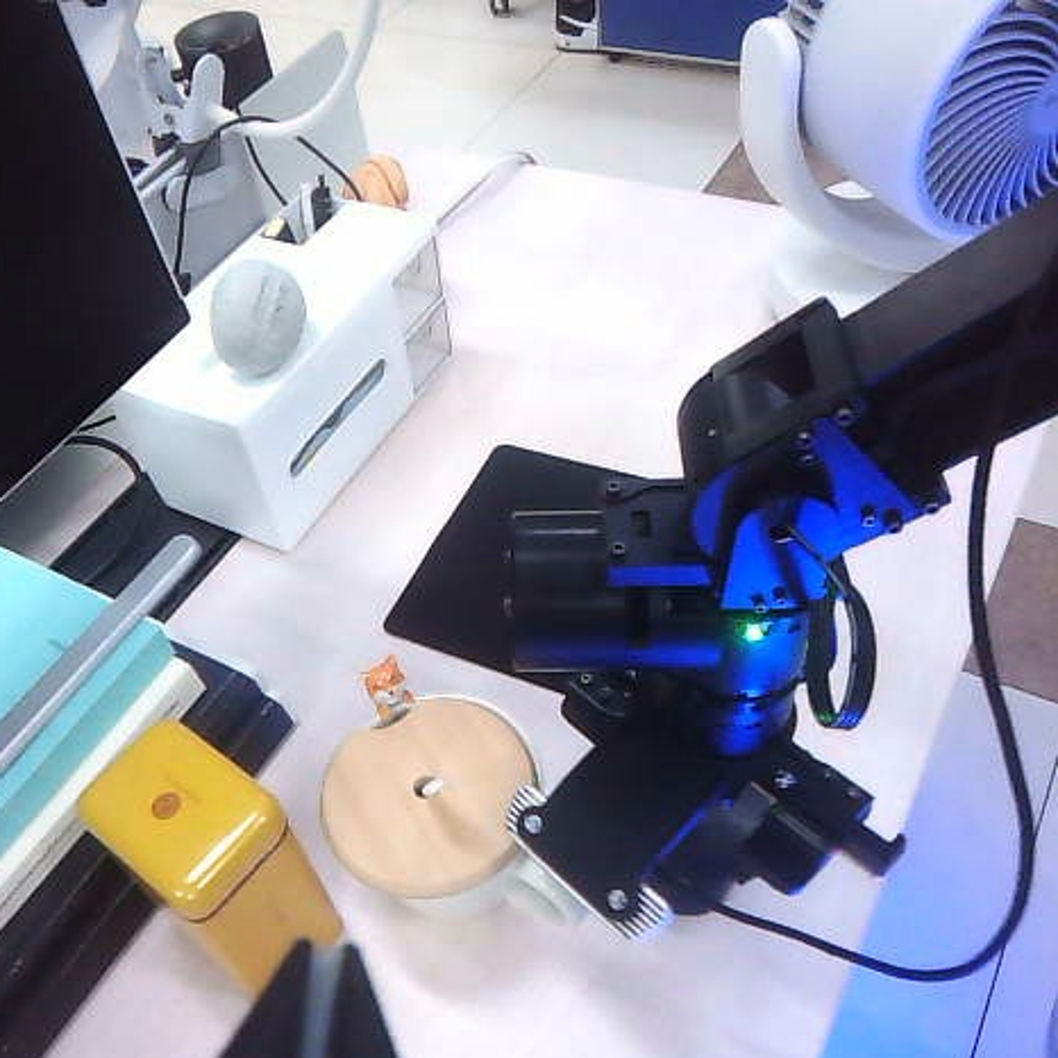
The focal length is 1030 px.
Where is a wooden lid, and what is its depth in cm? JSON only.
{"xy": [418, 788], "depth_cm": 48.6}
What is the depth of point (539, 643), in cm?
37.6
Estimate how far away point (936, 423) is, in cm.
29.5
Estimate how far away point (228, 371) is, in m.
0.656
